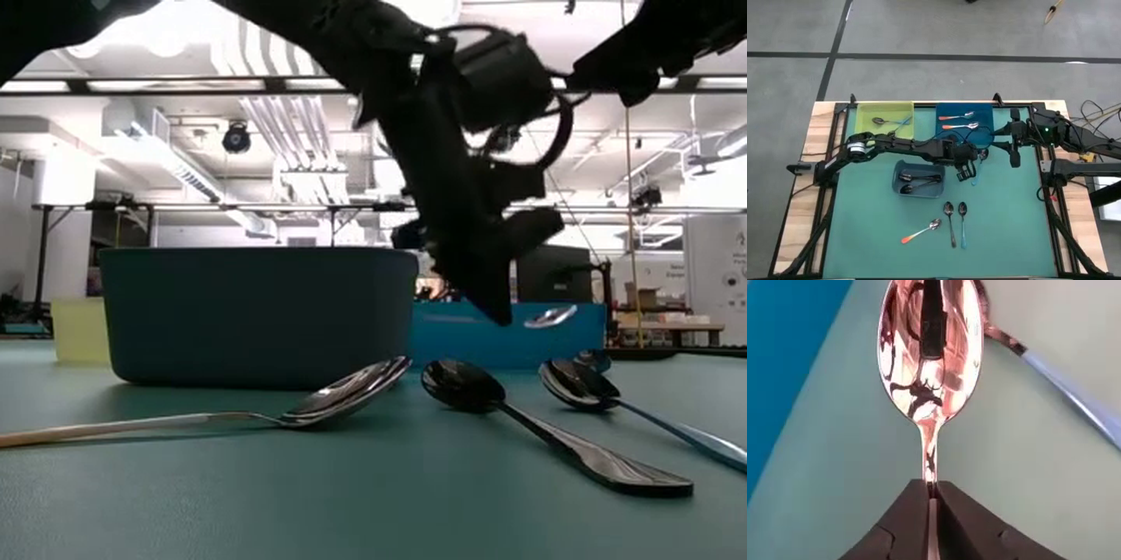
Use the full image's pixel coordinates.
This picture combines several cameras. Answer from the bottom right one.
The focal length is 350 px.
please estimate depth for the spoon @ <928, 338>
about 113 millimeters
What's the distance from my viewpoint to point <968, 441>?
about 156 millimeters
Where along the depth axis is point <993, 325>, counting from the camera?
about 168 millimeters
